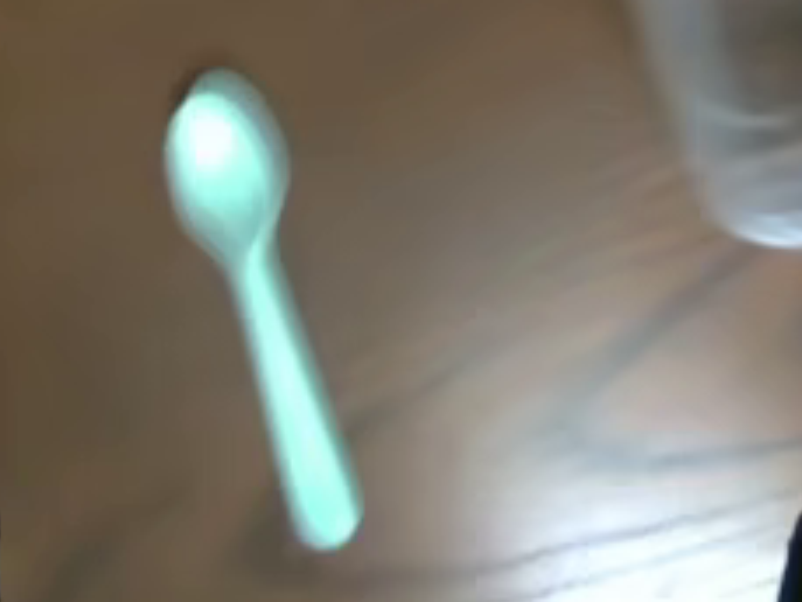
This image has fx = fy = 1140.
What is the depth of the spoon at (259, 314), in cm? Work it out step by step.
True size ~ 16.7 cm
Edges: (206, 76), (310, 544)
Size in pixels = sqrt((310 - 206)**2 + (544 - 76)**2) = 479 px
Distance = focal length * true size / size in pixels = 1140 * 16.7 / 479 = 39.7 cm
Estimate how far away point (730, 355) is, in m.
0.384
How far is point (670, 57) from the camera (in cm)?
37.8
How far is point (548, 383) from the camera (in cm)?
38.8
